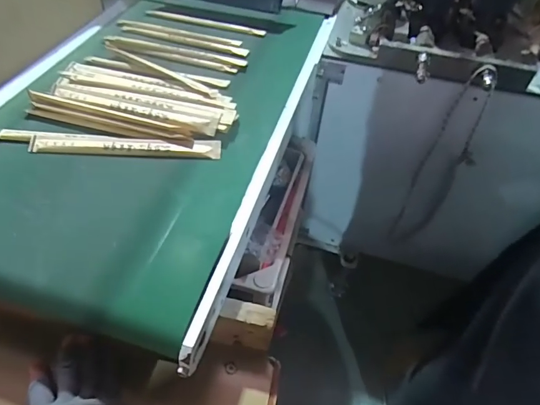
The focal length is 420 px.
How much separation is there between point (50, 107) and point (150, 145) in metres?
0.155

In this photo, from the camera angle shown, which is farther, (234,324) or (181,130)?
(181,130)

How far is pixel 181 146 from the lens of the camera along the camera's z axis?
0.517 meters

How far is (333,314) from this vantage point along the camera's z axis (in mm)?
1054

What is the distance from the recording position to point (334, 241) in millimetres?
1053

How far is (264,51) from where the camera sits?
27.60 inches

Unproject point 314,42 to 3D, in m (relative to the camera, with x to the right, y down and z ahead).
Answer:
(0.076, -0.279, 0.728)

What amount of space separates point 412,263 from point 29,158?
771 mm

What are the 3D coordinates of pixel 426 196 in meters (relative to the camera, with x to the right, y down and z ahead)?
(0.304, -0.013, 0.831)

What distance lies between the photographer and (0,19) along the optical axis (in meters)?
0.575

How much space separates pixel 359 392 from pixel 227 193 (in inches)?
27.18

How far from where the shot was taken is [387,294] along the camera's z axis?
112.7 cm

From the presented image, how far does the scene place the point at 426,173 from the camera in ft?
2.638

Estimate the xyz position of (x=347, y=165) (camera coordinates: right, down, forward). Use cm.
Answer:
(15.9, -7.8, 87.3)

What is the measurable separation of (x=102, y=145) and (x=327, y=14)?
530mm

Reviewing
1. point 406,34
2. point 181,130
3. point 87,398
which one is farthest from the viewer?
point 406,34

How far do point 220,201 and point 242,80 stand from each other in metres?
0.254

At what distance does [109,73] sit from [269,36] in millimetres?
296

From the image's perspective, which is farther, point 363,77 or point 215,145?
point 363,77

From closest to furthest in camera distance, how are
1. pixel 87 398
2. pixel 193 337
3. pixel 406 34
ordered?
pixel 193 337
pixel 87 398
pixel 406 34

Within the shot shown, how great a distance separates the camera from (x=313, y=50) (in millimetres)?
712

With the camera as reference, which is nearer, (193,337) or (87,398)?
(193,337)

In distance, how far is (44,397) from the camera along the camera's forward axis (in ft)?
1.289
